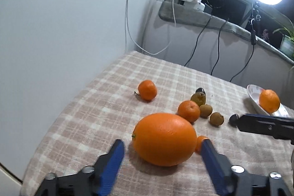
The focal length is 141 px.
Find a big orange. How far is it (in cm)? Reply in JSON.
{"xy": [164, 139], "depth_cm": 13.5}
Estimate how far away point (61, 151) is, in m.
0.14
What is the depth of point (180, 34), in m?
0.53
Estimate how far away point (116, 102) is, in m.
0.24
